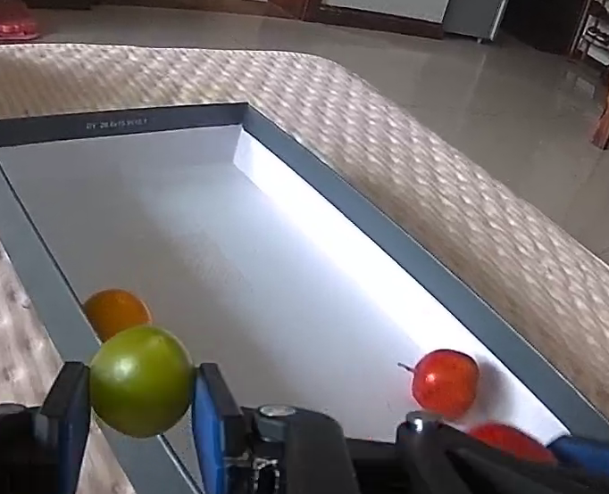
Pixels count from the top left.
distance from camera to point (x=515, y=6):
391 cm
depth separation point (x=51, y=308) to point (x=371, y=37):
267 cm
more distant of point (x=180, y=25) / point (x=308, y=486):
point (x=180, y=25)
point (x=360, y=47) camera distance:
271 cm
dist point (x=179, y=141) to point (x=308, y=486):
33 cm
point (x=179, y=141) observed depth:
39 cm
